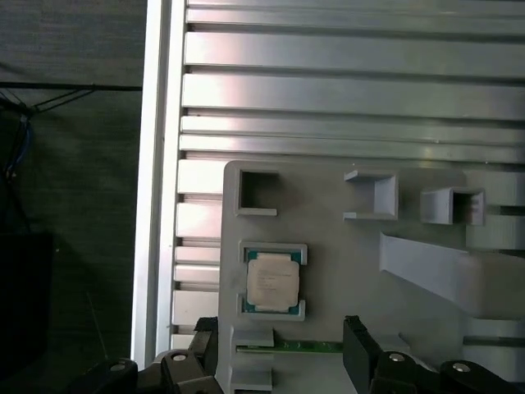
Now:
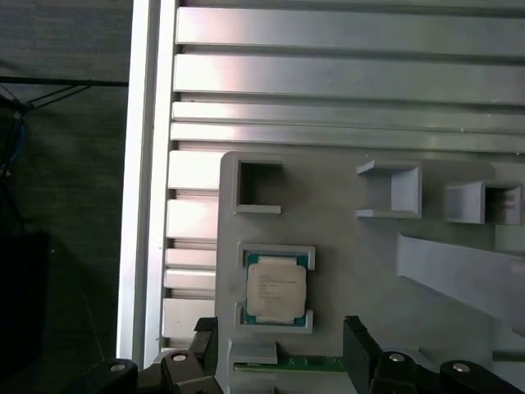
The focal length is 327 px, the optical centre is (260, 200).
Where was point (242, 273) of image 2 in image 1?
[243, 268]
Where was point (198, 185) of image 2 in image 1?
[204, 190]
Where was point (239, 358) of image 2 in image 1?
[240, 341]
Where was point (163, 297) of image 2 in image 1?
[173, 289]
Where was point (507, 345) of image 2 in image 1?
[476, 331]
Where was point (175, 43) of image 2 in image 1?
[184, 64]
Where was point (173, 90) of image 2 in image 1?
[181, 106]
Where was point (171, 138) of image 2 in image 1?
[179, 148]
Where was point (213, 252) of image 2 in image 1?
[218, 249]
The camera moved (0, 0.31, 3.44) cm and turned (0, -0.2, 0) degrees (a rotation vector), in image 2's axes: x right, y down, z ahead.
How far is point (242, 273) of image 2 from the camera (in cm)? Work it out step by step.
In image 1: (243, 268)
Lens distortion: small
With the camera's turn undone = (243, 268) rotated by (0, 0.2, 0) degrees = (244, 268)
Shift in y = 268 − 273 = -5 px, too small to triangulate
Estimated depth ≈ 25.3 cm
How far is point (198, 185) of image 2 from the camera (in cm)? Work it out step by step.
In image 1: (204, 190)
Lens distortion: small
With the camera's turn undone = (204, 190) rotated by (0, 0.2, 0) degrees = (205, 190)
Shift in x = 205 − 198 = 7 px, too small to triangulate
Estimated depth ≈ 26.4 cm
